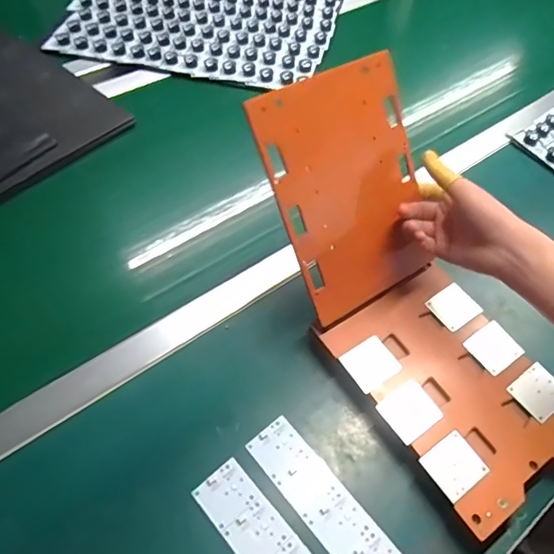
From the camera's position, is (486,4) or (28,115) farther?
(486,4)

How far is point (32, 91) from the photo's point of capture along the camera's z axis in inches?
30.49

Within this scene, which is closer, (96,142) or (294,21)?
(96,142)

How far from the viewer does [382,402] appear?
1.569 feet

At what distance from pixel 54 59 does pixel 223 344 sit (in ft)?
1.924

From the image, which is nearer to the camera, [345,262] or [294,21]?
[345,262]

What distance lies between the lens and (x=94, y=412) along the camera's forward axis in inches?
20.76

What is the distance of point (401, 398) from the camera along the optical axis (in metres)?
0.480

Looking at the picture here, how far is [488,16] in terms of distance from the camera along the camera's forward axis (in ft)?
5.219

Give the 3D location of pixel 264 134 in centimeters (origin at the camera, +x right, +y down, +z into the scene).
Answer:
(-1.0, -12.4, 43.5)

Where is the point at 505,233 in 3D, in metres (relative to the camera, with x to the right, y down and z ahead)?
(0.207, -0.039, 0.432)

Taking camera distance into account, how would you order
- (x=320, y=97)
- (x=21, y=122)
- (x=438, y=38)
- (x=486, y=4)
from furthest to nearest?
1. (x=438, y=38)
2. (x=486, y=4)
3. (x=21, y=122)
4. (x=320, y=97)

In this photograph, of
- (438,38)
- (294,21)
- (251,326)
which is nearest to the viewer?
(251,326)

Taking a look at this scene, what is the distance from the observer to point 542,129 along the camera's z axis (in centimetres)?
72.0

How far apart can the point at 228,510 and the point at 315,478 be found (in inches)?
3.25

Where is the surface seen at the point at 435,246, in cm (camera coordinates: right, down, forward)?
(16.2, -3.1, 49.3)

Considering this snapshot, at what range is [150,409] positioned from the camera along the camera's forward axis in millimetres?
522

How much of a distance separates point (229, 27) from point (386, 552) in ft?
2.712

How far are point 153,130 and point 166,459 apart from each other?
0.476 metres

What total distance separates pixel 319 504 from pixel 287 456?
0.172ft

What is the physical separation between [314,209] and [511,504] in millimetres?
315

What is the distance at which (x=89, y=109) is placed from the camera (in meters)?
0.761

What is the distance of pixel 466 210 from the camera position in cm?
44.9
